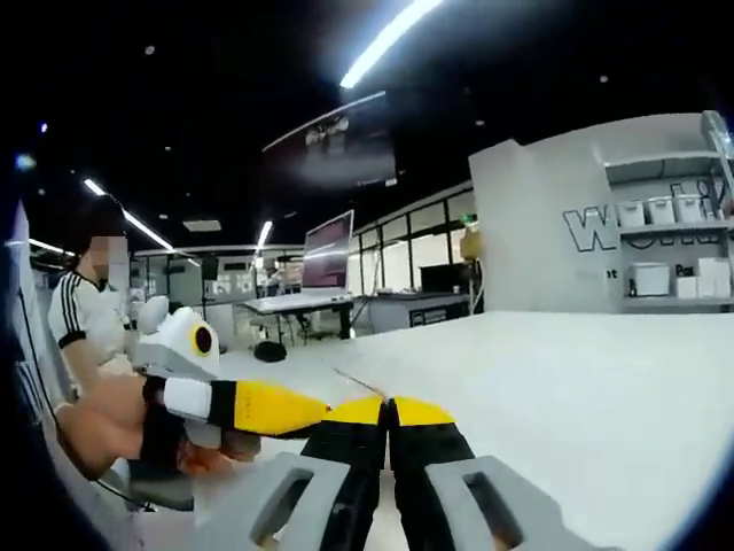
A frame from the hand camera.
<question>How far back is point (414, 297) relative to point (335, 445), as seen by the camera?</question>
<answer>Something like 2.39 m.</answer>
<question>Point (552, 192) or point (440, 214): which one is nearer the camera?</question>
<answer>The closer one is point (552, 192).</answer>
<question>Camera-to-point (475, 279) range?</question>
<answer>Close to 2.69 m.</answer>
